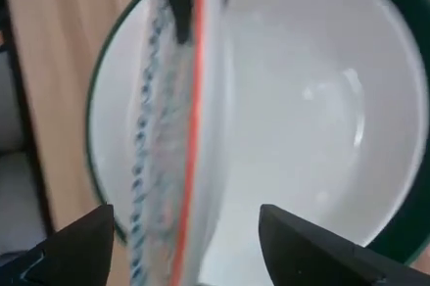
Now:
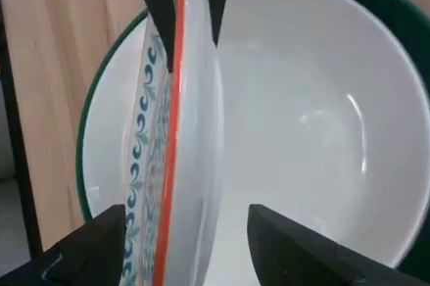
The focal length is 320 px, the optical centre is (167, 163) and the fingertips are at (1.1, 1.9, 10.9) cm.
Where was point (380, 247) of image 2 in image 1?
[370, 213]
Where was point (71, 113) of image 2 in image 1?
[78, 85]
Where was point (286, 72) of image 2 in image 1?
[288, 47]
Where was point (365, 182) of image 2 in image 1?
[358, 153]
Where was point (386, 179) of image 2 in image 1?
[377, 152]
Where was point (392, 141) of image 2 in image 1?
[385, 116]
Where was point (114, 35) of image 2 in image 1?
[119, 7]
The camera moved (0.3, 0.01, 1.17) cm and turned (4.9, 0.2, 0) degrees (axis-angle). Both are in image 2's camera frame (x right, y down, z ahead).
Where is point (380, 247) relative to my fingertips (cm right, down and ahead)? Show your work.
Match in image 1: (370, 213)
Lens distortion: small
Corrected for the turn = (370, 213) rotated by (-4.9, -0.2, 0) degrees = (372, 241)
Parallax in x = 372 - 380 = -8 px, too small to triangulate
Depth by eye ≈ 15.7 cm
Right of the camera ≈ 10.6 cm
Down from the camera ≈ 4.2 cm
Offset = (right, down, depth) - fingertips = (10.6, 4.2, 15.7) - (1.1, 1.9, 10.9) = (9.5, 2.3, 4.8) cm
Between the fingers? no
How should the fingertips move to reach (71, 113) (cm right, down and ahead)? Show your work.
Match in image 1: (78, 85)
Lens distortion: small
Corrected for the turn = (78, 85) rotated by (-4.9, -0.2, 0) degrees = (78, 113)
Parallax in x = 78 - 71 = 7 px, too small to triangulate
Depth by eye ≈ 30.9 cm
Right of the camera = (x - centre x) × depth / focal length = (71 - 167) × 30.9 / 320 = -9.3 cm
Down from the camera = (y - centre y) × depth / focal length = (113 - 163) × 30.9 / 320 = -4.8 cm
Offset = (right, down, depth) - fingertips = (-9.3, -4.8, 30.9) - (1.1, 1.9, 10.9) = (-10.4, -6.7, 20.0) cm
Between the fingers? no
